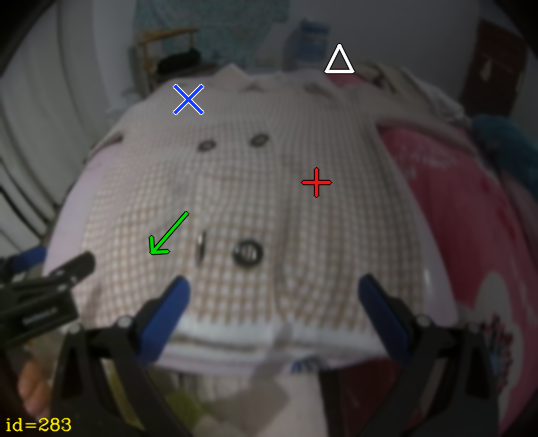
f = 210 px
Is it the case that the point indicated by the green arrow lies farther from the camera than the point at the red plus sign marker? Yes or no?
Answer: No
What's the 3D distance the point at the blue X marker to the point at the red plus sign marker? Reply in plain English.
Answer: About 365 mm.
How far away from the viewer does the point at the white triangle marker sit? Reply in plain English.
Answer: The point at the white triangle marker sits about 1273 mm away.
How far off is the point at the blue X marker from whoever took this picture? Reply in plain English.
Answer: Roughly 372 mm from the viewpoint.
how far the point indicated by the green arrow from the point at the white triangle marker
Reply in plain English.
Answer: Somewhere around 1899 mm.
